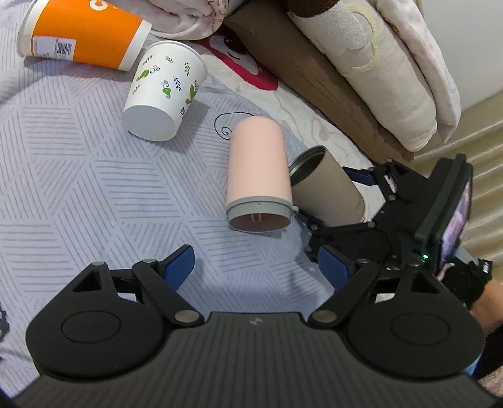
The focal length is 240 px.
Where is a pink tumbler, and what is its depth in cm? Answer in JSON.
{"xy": [259, 190], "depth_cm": 19.3}
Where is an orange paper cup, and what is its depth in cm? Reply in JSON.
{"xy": [93, 31], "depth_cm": 13.5}
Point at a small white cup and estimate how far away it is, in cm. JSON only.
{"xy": [170, 75], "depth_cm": 17.2}
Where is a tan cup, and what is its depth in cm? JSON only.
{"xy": [323, 191], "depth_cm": 24.4}
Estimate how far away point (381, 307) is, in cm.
5.9
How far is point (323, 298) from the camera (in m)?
0.286
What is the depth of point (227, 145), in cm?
26.6
